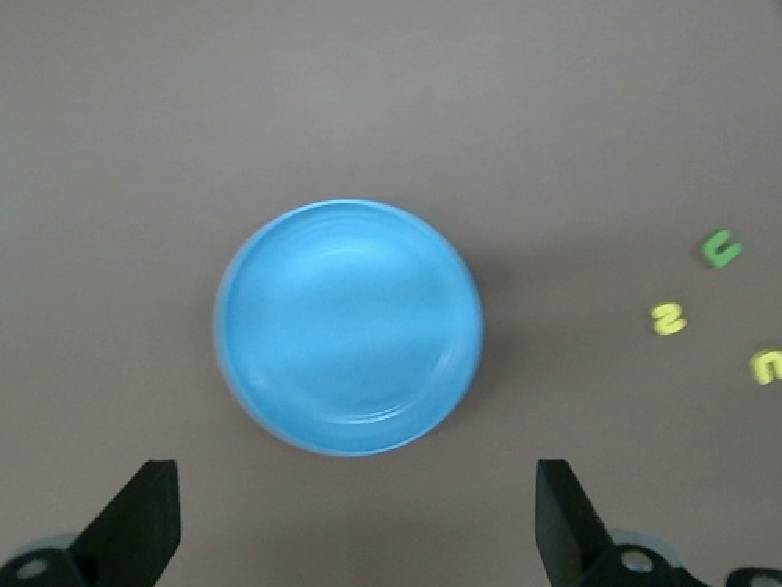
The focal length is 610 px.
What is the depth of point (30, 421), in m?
0.49
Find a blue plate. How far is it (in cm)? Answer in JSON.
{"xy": [349, 318], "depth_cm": 47.2}
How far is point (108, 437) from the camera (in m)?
0.49
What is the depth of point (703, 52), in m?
0.45
